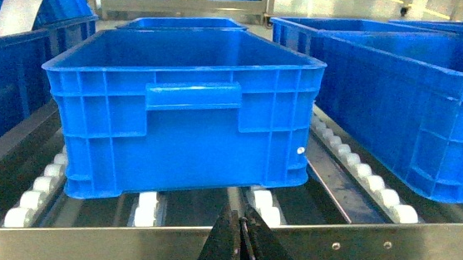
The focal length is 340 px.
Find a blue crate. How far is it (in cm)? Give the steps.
Location: (166, 110)
Edges: (60, 116), (313, 101)
Apparent size = √((313 − 60)² + (116 − 101)²) = 253 px
True size ≈ 29.0 cm
Depth = focal length × true size ÷ apparent size = 340 × 29.0 ÷ 253 = 39.0 cm
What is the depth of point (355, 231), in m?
0.35
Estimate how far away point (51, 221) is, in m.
0.43
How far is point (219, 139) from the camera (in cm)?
40.3
